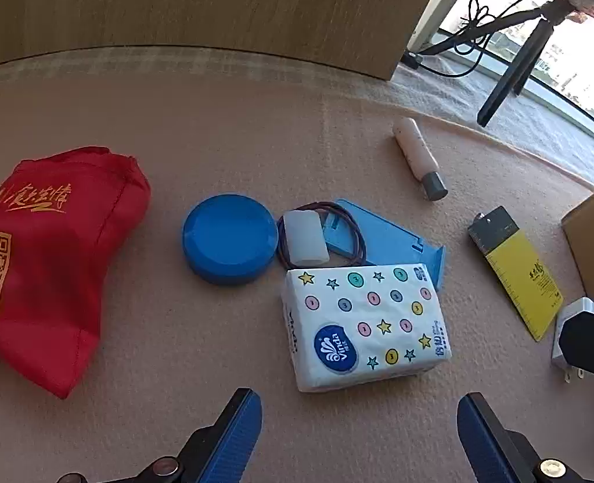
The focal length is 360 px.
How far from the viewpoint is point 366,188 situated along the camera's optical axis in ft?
0.782

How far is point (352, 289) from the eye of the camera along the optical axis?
0.161m

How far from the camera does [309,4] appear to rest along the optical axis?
0.271 metres

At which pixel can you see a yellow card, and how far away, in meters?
[524,272], 0.224 meters

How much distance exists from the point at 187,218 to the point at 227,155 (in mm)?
64

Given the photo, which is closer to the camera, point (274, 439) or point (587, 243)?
point (274, 439)

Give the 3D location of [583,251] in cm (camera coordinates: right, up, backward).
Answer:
(26.6, 0.1, -25.8)

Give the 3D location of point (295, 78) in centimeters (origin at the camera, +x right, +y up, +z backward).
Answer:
(-0.6, 14.6, -29.6)

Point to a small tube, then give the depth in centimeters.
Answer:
(420,157), 24.9 centimeters

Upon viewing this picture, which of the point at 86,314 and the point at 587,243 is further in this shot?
the point at 587,243

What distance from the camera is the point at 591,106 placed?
0.498 meters

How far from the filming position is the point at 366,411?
159 millimetres

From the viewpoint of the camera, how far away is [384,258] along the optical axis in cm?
20.6

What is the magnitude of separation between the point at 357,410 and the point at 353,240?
0.095m

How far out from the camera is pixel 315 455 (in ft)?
0.468

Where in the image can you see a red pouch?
(39,258)

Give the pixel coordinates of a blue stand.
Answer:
[387, 243]

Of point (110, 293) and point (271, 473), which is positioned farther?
point (110, 293)

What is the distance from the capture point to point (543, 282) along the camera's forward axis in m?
0.224

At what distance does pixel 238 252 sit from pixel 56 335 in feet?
0.316

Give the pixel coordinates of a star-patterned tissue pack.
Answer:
[367,328]

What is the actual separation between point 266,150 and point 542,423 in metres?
0.263

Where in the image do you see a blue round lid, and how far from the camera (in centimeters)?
(230,239), 18.0 centimeters
